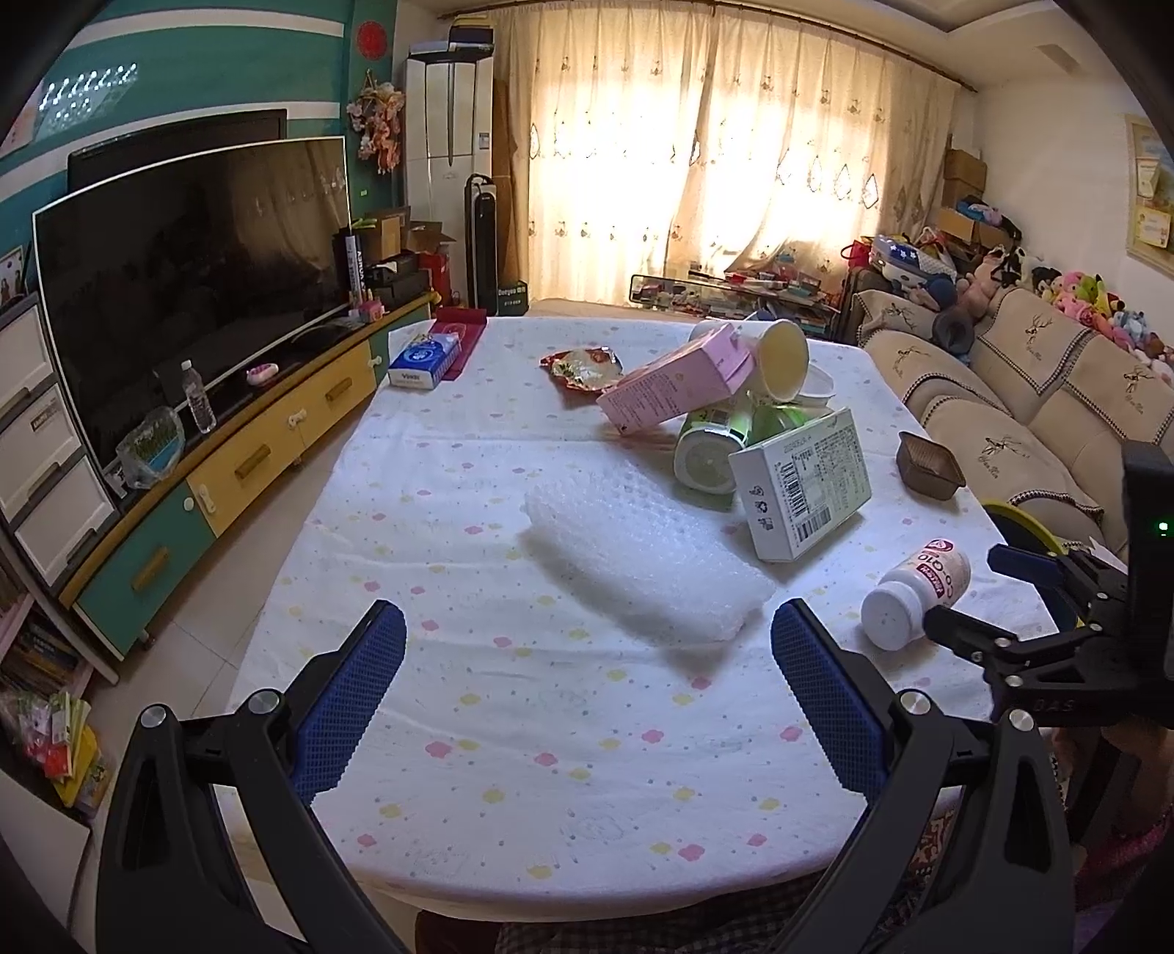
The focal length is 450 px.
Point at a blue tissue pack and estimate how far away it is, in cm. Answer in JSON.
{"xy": [423, 360], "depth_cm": 43.4}
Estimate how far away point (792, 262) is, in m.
2.443
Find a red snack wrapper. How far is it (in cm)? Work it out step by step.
Location: (584, 368)
Edges: (550, 374), (622, 368)
Apparent size = sqrt((622 - 550)^2 + (374 - 368)^2) = 72 px
Actual size ≈ 7.6 cm
Distance = focal length * actual size / apparent size = 450 * 7.6 / 72 = 47.5 cm
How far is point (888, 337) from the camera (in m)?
1.672
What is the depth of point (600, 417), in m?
0.398
